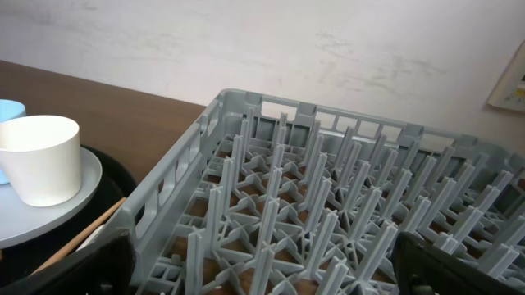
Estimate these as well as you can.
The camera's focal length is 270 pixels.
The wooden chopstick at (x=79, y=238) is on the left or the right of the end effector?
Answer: left
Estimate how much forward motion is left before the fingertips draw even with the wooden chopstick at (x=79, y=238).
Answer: 0.131 metres
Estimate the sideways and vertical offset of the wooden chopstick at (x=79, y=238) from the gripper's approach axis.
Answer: 0.184 metres to the left; 0.125 metres down
